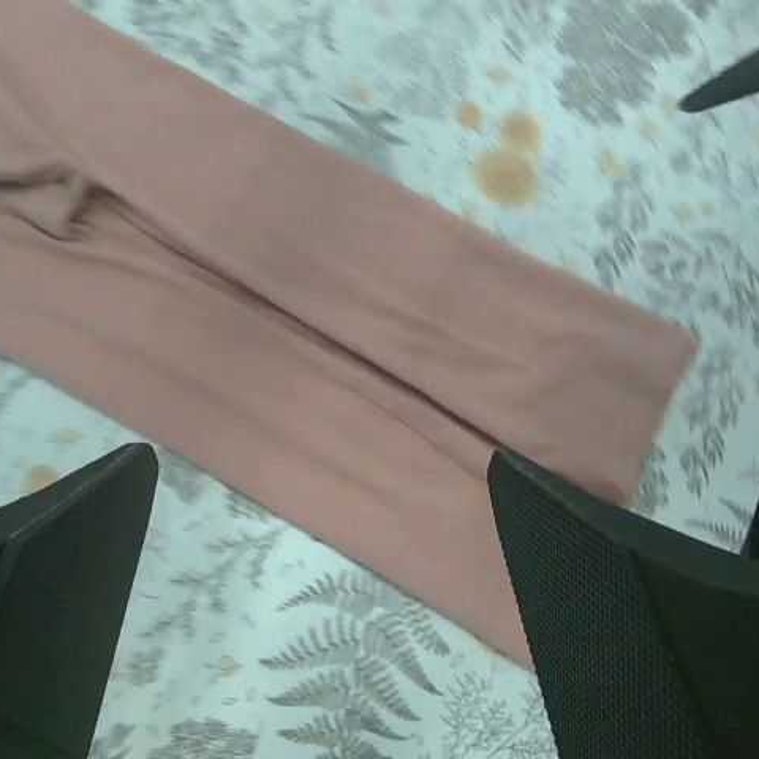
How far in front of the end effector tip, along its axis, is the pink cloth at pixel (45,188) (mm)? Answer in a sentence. It's 273 mm.
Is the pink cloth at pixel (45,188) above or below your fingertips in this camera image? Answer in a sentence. The pink cloth at pixel (45,188) appears above the fingertips in the camera image.
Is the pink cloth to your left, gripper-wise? yes
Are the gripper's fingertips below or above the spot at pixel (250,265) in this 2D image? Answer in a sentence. In the 2D image, the gripper's fingertips are below the spot at pixel (250,265).
